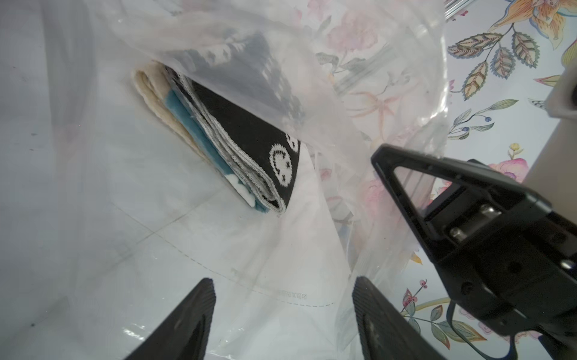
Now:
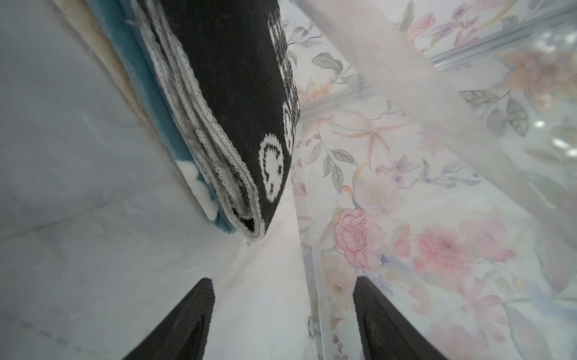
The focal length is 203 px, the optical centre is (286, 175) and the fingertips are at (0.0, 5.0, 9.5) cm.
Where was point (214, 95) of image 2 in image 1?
[236, 136]
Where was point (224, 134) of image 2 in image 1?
[246, 154]
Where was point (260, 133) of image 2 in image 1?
[268, 146]
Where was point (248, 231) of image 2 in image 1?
[275, 208]
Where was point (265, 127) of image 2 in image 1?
[271, 141]
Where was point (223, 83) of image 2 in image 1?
[239, 128]
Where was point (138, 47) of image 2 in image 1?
[196, 123]
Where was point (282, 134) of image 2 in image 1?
[285, 140]
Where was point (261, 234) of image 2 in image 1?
[284, 208]
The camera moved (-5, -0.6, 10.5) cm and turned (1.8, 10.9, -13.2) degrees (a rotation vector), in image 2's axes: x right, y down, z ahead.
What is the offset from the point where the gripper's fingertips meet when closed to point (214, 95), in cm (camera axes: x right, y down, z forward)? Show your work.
Match in image 1: (236, 136)
Lens distortion: small
Without the rotation = (236, 136) rotated by (-1.8, -10.9, 13.2) degrees = (204, 125)
Parallax in y = 125 - 95 = 30 px
Pixels from centre = 125 - 175 = -50 px
Depth = (focal length * move down - pixels from centre * move ahead) / parallax = (203 * (-0.6) - (-50) * 10.5) / 30 = (-121.8 - (-525)) / 30 = 403.2 / 30 = 13.4 cm
Right of the camera ~ -4.7 cm
Down from the camera ~ -5.0 cm
From the fingertips = (right, down, depth) - fingertips = (-4.7, -5.0, 13.4) - (0.0, 5.0, 9.5) = (-4.7, -10.0, 3.9) cm
Between the fingers? no
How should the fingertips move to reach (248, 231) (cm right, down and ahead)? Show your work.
Match in image 1: (275, 208)
Lens distortion: small
Without the rotation = (275, 208) rotated by (-1.8, -10.9, 13.2) degrees = (227, 208)
Parallax in y = 208 - 231 = -23 px
Pixels from centre = 208 - 175 = 33 px
Depth = (focal length * move down - pixels from centre * move ahead) / parallax = (203 * (-0.6) - 33 * 10.5) / (-23) = (-121.8 - 346.5) / (-23) = -468.3 / (-23) = 20.4 cm
Right of the camera ~ -3.8 cm
Down from the camera ~ 5.2 cm
From the fingertips = (right, down, depth) - fingertips = (-3.8, 5.2, 20.4) - (0.0, 5.0, 9.5) = (-3.8, 0.2, 10.9) cm
Between the fingers? no
